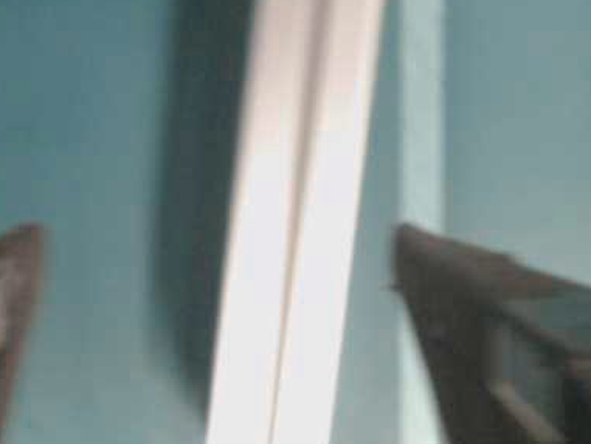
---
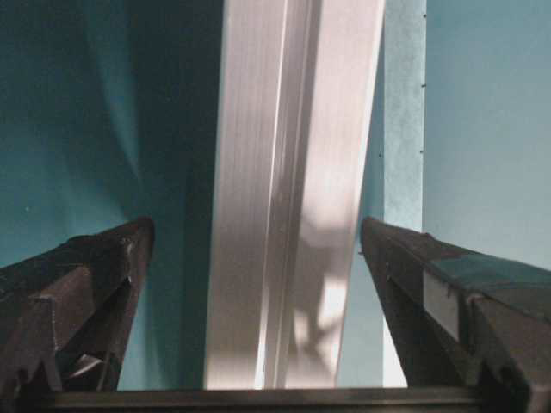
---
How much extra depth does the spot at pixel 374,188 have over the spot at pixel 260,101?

2.1 inches.

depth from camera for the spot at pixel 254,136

4.5 inches.

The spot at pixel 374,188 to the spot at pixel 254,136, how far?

2.5 inches.

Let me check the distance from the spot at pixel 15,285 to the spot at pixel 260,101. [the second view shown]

2.3 inches.

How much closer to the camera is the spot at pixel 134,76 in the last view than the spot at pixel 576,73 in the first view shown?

5.6 inches.

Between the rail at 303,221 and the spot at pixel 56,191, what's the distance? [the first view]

3.3 inches.

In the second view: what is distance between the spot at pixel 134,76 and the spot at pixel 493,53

4.1 inches.

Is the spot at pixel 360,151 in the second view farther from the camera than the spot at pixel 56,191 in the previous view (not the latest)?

Nope.

